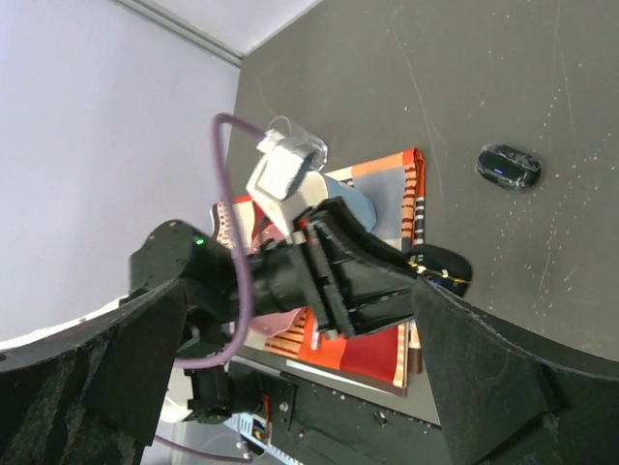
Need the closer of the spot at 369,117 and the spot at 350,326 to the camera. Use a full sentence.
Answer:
Between the spot at 369,117 and the spot at 350,326, the one more in the foreground is the spot at 350,326.
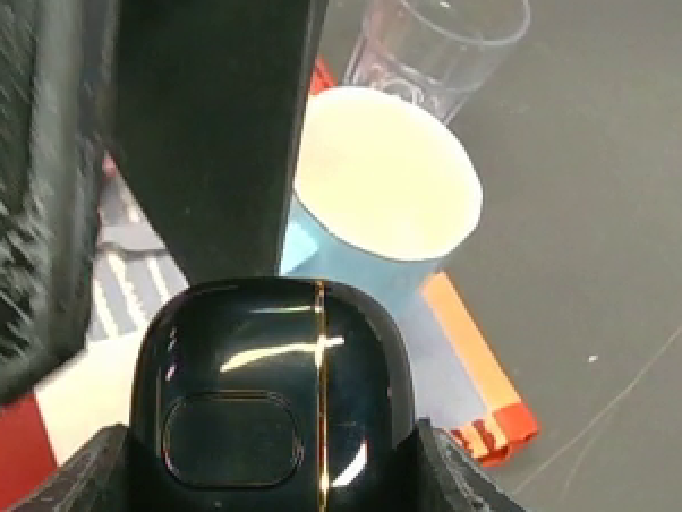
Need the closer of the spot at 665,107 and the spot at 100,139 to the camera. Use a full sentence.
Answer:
Between the spot at 665,107 and the spot at 100,139, the one more in the foreground is the spot at 100,139.
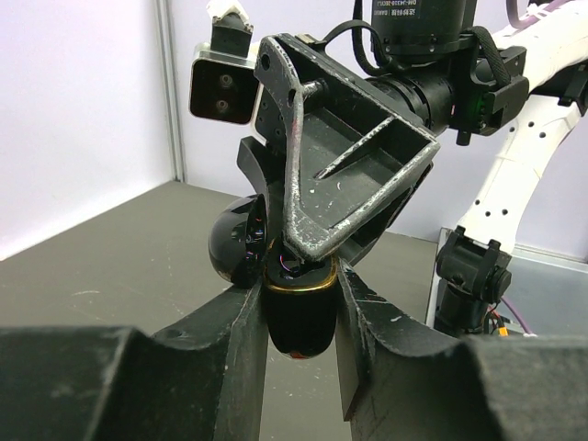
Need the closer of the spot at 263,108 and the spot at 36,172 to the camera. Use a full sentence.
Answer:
Between the spot at 263,108 and the spot at 36,172, the one more in the foreground is the spot at 263,108.
